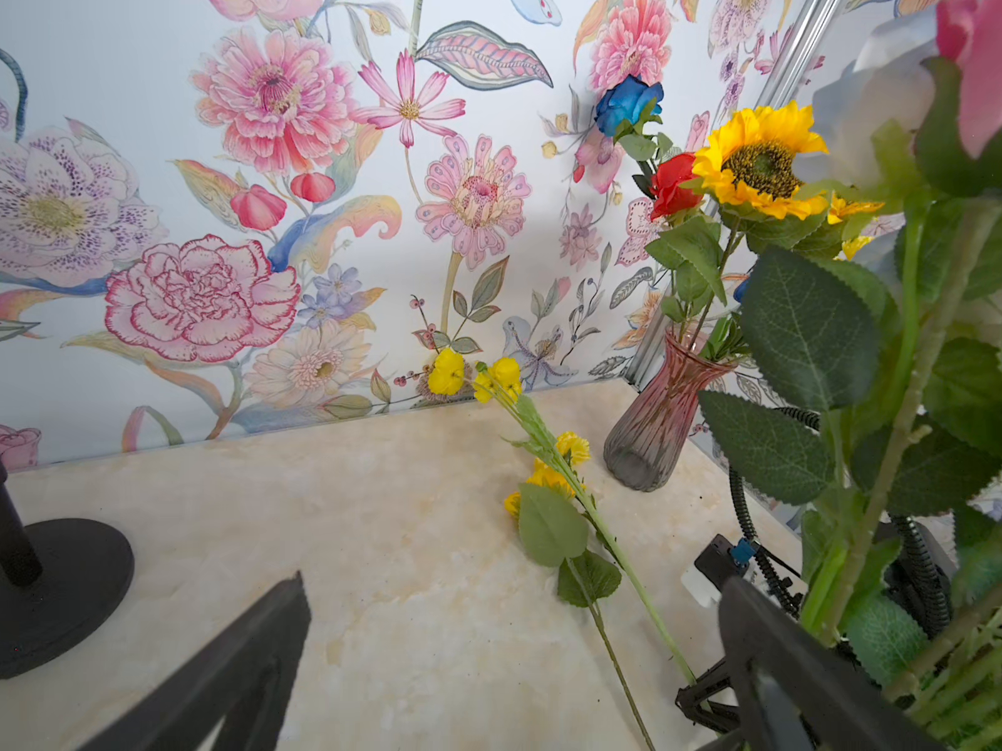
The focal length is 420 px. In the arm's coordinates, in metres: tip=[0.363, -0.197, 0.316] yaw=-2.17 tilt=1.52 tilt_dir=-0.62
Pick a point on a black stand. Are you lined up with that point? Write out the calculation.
Black stand: pixel (54, 569)
Going straight down, the gripper lands: below the picture
Error right in the picture ≈ -0.279 m
Error up in the picture ≈ 0.148 m
Picture right, in the arm's axes = (cos(yaw), sin(yaw)) = (cos(-2.17), sin(-2.17)) = (-0.564, -0.826)
Picture up, in the arm's axes = (-sin(yaw), cos(yaw)) = (0.826, -0.564)
Move = error right * picture right + error up * picture up = -0.279 * (-0.564, -0.826) + 0.148 * (0.826, -0.564) = (0.280, 0.147) m
Goal = tip + move = (0.363, -0.197) + (0.280, 0.147) = (0.643, -0.050) m
Length of the move = sqrt(0.280^2 + 0.147^2) = 0.316 m
Lined up (within 0.02 m)? 0.316 >= 0.02, so no
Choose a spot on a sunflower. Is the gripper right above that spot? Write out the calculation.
Sunflower: pixel (743, 163)
Going straight down, the gripper lands: below the picture
Error right in the picture ≈ 0.137 m
Error up in the picture ≈ 0.262 m
Picture right, in the arm's axes = (cos(yaw), sin(yaw)) = (cos(-2.17), sin(-2.17)) = (-0.564, -0.826)
Picture up, in the arm's axes = (-sin(yaw), cos(yaw)) = (0.826, -0.564)
Move = error right * picture right + error up * picture up = 0.137 * (-0.564, -0.826) + 0.262 * (0.826, -0.564) = (0.139, -0.261) m
Goal = tip + move = (0.363, -0.197) + (0.139, -0.261) = (0.502, -0.458) m
Length of the move = sqrt(0.139^2 + (-0.261)^2) = 0.296 m
Lined up (within 0.02 m)? 0.296 >= 0.02, so no
